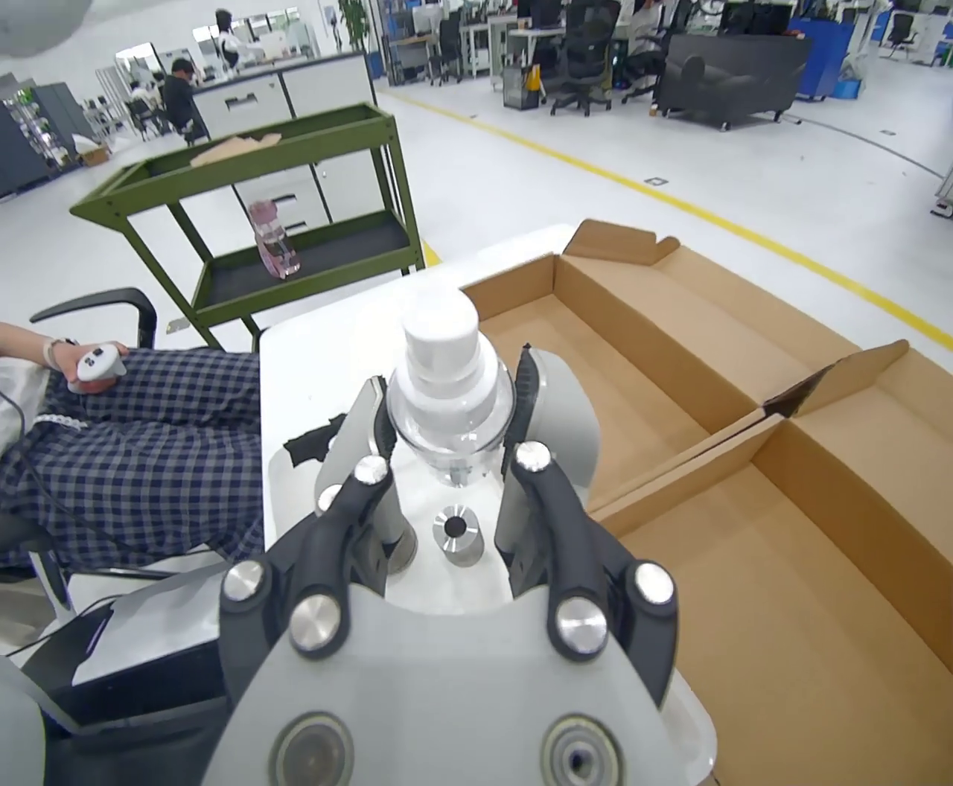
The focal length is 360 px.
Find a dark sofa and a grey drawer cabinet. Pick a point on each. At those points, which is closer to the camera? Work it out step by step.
Dark sofa: pixel (737, 68), depth ≈ 204.6 cm
Grey drawer cabinet: pixel (298, 89), depth ≈ 136.3 cm
Depths: 136.3 < 204.6
Answer: grey drawer cabinet
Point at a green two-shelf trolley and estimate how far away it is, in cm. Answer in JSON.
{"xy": [313, 249], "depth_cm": 115.3}
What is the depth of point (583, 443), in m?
0.099
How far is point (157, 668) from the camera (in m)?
0.476
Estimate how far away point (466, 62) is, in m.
4.633
